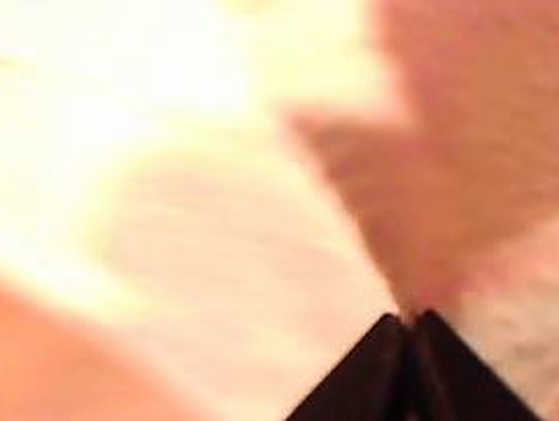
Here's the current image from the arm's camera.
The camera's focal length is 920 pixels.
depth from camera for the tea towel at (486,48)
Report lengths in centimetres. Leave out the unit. 15.4
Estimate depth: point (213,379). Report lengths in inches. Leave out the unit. 7.3
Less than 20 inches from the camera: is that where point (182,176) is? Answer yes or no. yes
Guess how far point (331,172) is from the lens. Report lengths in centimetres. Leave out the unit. 16.5
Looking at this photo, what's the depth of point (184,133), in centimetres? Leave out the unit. 16.9
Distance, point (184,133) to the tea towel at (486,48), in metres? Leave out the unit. 0.056
